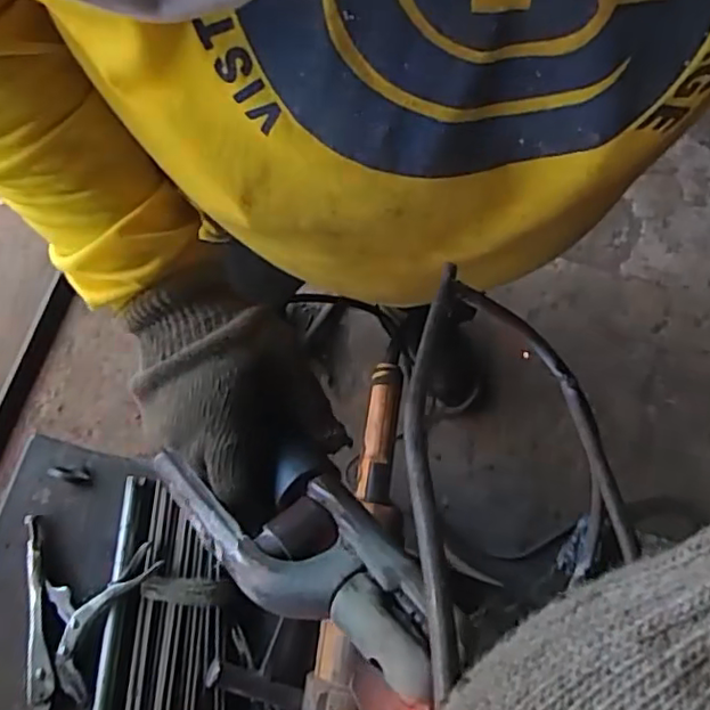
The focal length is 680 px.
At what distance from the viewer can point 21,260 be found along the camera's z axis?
1.205m

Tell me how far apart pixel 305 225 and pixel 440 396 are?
2.954 ft

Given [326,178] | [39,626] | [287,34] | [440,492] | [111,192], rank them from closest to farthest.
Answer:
1. [287,34]
2. [326,178]
3. [111,192]
4. [39,626]
5. [440,492]

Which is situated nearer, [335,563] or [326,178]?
[326,178]

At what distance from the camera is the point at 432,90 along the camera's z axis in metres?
0.218

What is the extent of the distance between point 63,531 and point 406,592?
45.8 centimetres

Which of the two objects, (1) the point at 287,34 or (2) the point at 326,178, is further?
(2) the point at 326,178

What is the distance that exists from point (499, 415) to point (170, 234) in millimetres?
936

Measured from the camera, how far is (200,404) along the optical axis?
1.125 feet

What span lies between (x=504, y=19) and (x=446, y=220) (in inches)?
3.21

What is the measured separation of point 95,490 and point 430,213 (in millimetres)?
514

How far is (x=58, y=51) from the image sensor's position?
30.5cm

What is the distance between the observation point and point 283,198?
0.870ft

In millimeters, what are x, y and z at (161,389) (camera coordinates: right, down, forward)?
(-104, 17, 357)

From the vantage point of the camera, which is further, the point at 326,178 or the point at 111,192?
the point at 111,192

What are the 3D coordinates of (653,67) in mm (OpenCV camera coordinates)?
(85, -83, 193)

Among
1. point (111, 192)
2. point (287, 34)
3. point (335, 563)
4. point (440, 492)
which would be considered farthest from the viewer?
point (440, 492)

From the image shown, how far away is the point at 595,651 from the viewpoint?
0.344ft

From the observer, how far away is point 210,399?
1.123 feet

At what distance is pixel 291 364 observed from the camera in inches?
14.45

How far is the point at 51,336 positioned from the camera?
1.182 m

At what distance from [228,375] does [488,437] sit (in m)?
0.901

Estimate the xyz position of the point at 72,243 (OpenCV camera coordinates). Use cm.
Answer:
(-14.8, -5.9, 34.3)
